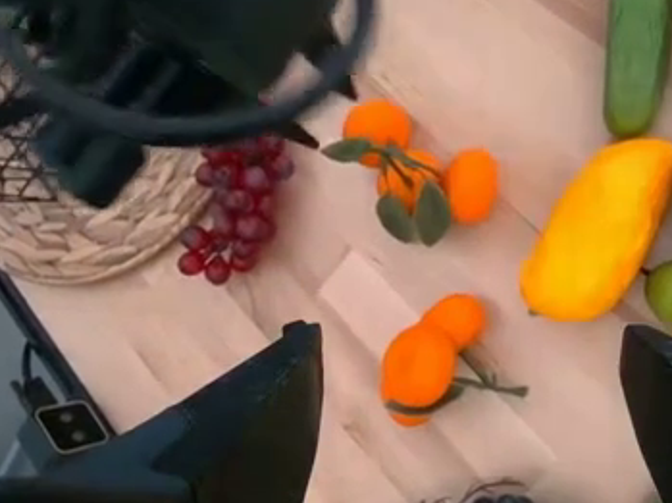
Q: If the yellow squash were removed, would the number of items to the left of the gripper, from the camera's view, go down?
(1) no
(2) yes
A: (1) no
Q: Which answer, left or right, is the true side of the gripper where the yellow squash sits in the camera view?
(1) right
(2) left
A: (1) right
